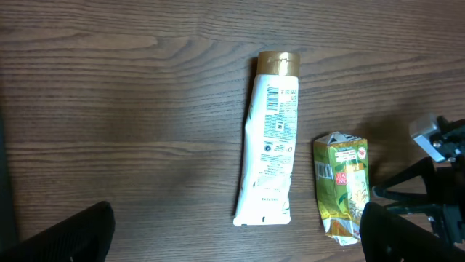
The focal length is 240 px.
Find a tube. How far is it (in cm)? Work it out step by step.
Pixel: (262, 209)
Endpoints: (261, 224), (274, 52)
Size in the image = √((274 − 261)² + (224 − 52)²) = 172 px
Actual size ≈ 20.4 cm
Depth = focal length × actual size ÷ size in the image = 240 × 20.4 ÷ 172 = 28.5 cm
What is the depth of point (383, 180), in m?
0.335
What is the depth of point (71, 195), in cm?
27.0
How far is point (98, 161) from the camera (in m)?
0.272
